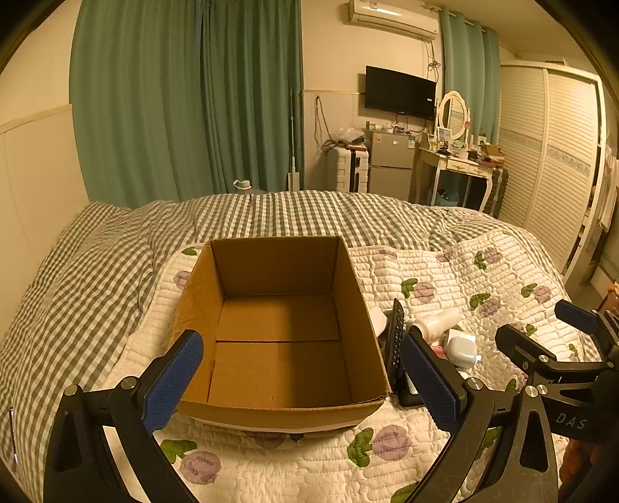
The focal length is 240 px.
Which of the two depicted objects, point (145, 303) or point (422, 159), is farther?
point (422, 159)

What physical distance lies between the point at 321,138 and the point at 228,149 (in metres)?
0.92

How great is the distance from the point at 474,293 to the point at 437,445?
305 mm

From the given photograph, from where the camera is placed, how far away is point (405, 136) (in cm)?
168.6

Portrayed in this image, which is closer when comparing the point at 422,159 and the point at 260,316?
the point at 260,316

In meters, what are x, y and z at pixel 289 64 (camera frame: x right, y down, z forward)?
(-0.096, -1.896, 1.658)

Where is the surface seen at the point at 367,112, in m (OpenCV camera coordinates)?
(0.645, -1.456, 1.876)

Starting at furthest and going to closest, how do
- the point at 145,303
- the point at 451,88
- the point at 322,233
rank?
the point at 451,88 > the point at 322,233 > the point at 145,303

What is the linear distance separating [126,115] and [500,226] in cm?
164.1

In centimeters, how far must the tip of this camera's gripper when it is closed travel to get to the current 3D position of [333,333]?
21.0

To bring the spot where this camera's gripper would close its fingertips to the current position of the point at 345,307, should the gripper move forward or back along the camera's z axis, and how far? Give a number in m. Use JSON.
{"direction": "forward", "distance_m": 0.168}

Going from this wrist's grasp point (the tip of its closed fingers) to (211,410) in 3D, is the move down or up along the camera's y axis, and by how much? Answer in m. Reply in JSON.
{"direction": "down", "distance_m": 0.087}

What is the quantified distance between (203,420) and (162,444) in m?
0.07

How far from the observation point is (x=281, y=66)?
164.8cm

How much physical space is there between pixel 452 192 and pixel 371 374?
2603 millimetres

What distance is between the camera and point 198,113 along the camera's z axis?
173.6 centimetres

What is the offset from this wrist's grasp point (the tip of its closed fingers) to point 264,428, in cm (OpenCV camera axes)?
(-3.3, 11.8, 5.4)

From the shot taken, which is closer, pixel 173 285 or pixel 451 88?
pixel 173 285

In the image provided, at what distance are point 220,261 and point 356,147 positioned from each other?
70.54 inches

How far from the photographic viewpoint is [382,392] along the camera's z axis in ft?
0.53

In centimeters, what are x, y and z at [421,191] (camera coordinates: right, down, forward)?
(123.7, -74.7, 211.8)

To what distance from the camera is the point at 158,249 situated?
439mm

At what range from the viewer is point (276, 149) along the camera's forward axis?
2.17 meters

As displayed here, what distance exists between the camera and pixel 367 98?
175.1cm

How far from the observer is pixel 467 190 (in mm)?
2139

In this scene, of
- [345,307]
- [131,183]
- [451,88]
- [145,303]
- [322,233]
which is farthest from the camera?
[451,88]

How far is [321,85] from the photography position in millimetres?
1755
